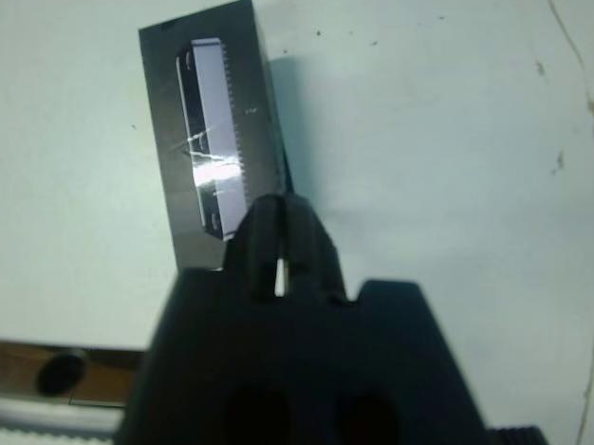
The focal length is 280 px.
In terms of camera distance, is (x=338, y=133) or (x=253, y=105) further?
(x=338, y=133)

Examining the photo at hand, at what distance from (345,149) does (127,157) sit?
0.142 meters

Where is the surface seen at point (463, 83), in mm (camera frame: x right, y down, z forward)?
(88, -74, 154)

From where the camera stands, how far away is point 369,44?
0.158 m

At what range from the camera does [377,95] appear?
15.9 cm

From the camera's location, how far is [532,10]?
0.484 ft

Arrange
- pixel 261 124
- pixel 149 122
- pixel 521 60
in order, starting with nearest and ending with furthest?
pixel 261 124 → pixel 521 60 → pixel 149 122

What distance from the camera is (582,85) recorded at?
14.8 cm

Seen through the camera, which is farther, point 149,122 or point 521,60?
point 149,122

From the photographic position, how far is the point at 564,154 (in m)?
0.151

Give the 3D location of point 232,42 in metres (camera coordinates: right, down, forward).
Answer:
(-0.028, -0.079, 0.121)

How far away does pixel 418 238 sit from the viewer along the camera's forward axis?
162mm

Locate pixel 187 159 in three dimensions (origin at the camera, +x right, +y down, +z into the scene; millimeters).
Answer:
(-50, -29, 126)

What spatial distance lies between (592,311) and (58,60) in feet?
1.195

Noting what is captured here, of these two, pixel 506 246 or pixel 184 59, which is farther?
pixel 506 246

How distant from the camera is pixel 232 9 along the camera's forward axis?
0.395 ft

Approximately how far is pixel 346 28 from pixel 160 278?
0.190 metres

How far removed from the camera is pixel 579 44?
14.6cm

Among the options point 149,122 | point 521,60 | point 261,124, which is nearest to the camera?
point 261,124

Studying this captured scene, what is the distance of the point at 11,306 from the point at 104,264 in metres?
0.095

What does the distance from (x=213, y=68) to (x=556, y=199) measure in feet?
0.605

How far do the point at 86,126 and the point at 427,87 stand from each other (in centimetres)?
21.6

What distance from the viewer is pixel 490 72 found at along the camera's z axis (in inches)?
5.99
